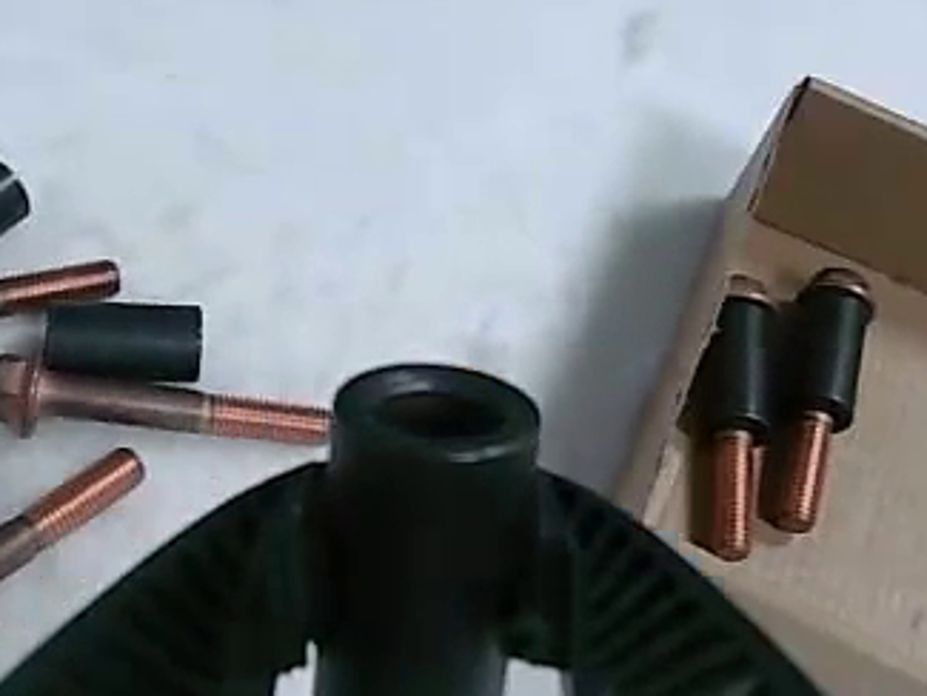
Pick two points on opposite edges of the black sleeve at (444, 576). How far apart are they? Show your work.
Physical size ≈ 2.1 cm
Opposite edges: (319, 568), (530, 583)
Apparent size = √((530 − 319)² + (583 − 568)²) = 212 px
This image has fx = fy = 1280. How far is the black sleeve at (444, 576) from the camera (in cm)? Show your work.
Distance = focal length × physical size ÷ apparent size = 1280 × 2.1 ÷ 212 = 12.7 cm
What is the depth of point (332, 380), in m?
0.304
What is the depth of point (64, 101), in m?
0.333
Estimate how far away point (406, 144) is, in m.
0.350
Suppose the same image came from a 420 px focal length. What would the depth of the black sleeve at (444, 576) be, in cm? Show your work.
Distance = focal length × physical size ÷ apparent size = 420 × 2.1 ÷ 212 = 4.2 cm
